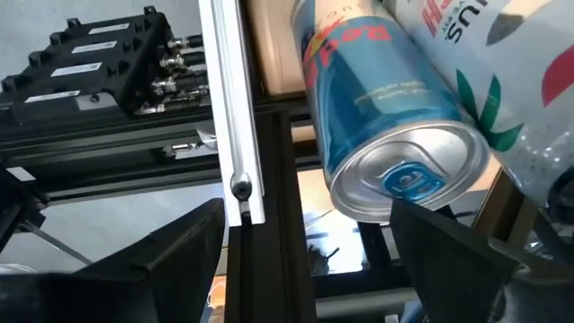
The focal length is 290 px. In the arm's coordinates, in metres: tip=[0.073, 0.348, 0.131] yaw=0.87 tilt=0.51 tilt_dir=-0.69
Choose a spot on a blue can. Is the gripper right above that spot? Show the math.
Blue can: at (386, 117)
Spot straight below the gripper: (297, 36)
Gap right in the picture ≈ 0.024 m
Gap up in the picture ≈ 0.032 m (measured in the arm's xy plane; from this camera angle, the point appears below the landing spot)
Picture right, in the arm's axes = (cos(yaw), sin(yaw)) = (cos(0.87), sin(0.87)) = (0.645, 0.764)
Picture up, in the arm's axes = (-sin(yaw), cos(yaw)) = (-0.764, 0.645)
Move = gap right * picture right + gap up * picture up = 0.024 * (0.645, 0.764) + 0.032 * (-0.764, 0.645) = (-0.009, 0.039) m
Goal = tip + move = (0.073, 0.348) + (-0.009, 0.039) = (0.064, 0.387) m
Length of the move = sqrt((-0.009)^2 + 0.039^2) = 0.040 m
Lined up (within 0.02 m)? 0.040 >= 0.02, so no
